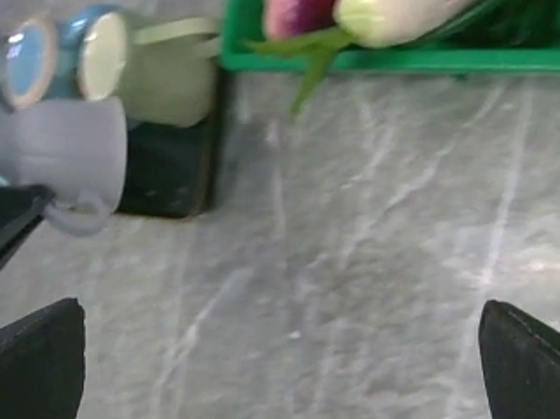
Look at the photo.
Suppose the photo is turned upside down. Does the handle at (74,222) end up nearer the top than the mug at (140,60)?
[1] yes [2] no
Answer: 1
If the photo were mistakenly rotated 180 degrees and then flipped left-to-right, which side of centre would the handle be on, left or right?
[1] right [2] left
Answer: 2
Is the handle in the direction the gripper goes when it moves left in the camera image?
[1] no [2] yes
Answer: 2
